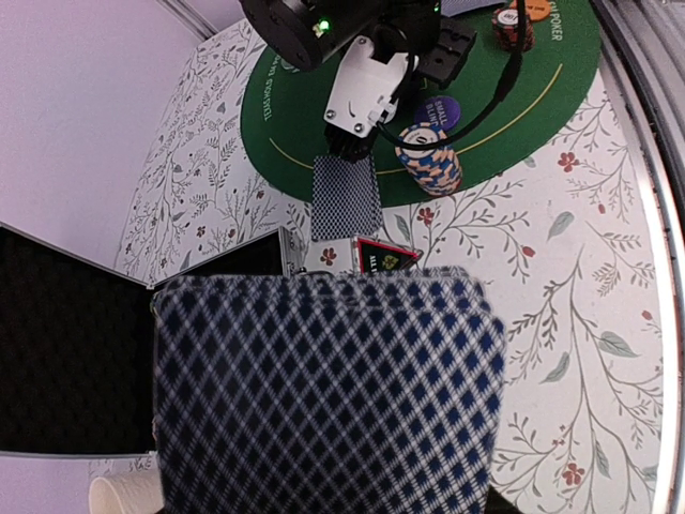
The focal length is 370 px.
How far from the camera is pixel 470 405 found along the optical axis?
1.94 inches

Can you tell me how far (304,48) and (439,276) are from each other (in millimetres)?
151

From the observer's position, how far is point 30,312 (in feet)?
0.84

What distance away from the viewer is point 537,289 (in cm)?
23.8

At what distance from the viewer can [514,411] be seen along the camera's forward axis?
8.57 inches

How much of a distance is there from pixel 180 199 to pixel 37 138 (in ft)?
0.89

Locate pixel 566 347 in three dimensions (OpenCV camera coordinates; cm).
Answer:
(15.8, 6.6, 21.5)

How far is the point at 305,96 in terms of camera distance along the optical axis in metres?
0.43

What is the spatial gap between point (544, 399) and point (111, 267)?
62.8 cm

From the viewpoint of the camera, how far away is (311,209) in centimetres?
33.7

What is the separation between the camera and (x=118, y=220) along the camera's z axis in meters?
0.56

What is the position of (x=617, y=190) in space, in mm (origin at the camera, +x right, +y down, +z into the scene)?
(216, -48, 225)

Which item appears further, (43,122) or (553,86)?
(43,122)

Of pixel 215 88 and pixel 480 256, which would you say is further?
pixel 215 88

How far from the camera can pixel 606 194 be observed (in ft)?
0.75

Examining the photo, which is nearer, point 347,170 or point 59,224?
point 347,170

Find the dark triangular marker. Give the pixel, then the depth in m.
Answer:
(385,255), 0.304 m

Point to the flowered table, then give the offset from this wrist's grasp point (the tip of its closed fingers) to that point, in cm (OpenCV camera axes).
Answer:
(557, 353), offset (15.1, 1.9, 12.3)

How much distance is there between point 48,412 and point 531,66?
0.56 meters
